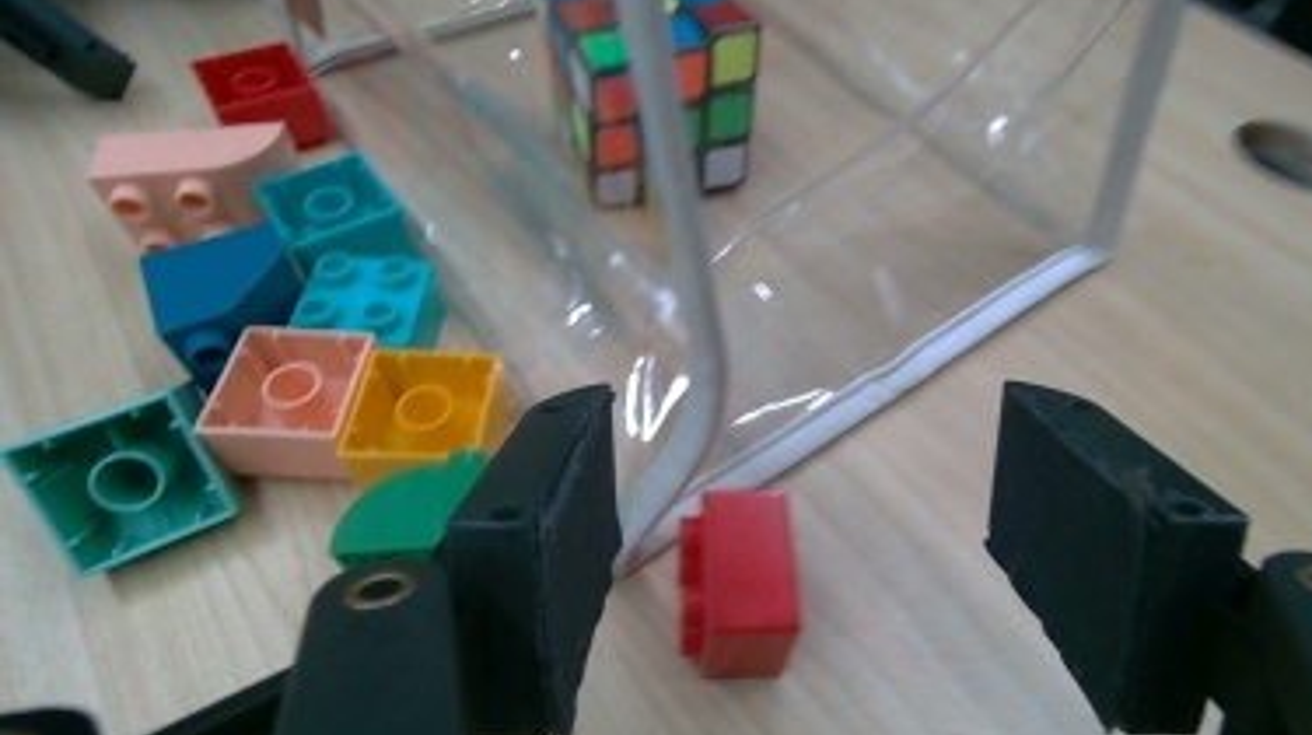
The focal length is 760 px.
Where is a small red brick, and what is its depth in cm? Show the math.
Pixel: (739, 582)
Endpoints: (739, 491), (739, 677)
Size in the image = 677 - 491 = 186 px
Physical size ≈ 4.1 cm
Distance from the camera = focal length × physical size / size in the image = 760 × 4.1 / 186 = 16.8 cm
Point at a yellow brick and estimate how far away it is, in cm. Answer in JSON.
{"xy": [425, 411], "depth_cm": 18.7}
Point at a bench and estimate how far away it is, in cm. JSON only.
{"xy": [1086, 369], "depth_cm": 23.8}
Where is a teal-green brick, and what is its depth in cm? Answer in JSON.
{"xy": [124, 481], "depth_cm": 17.2}
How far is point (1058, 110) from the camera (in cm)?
32.5
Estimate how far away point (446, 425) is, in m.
0.183
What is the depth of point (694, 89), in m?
0.234
